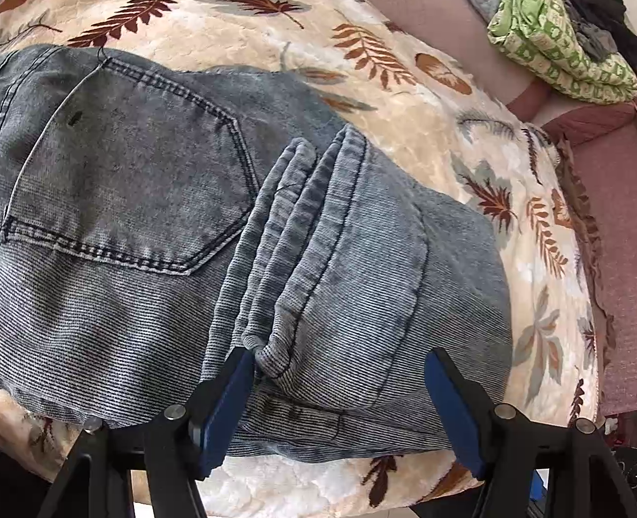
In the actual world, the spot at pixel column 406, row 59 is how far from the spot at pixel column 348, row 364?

41 cm

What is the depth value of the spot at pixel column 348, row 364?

13 cm

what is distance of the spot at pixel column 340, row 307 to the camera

14 cm

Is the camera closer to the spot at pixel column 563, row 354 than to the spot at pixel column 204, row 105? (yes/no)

no

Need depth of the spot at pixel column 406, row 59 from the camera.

34 cm

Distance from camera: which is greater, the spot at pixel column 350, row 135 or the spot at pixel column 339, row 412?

the spot at pixel column 350, row 135

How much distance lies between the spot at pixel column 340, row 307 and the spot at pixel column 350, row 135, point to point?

11 cm

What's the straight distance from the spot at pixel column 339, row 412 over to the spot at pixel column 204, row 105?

18 cm

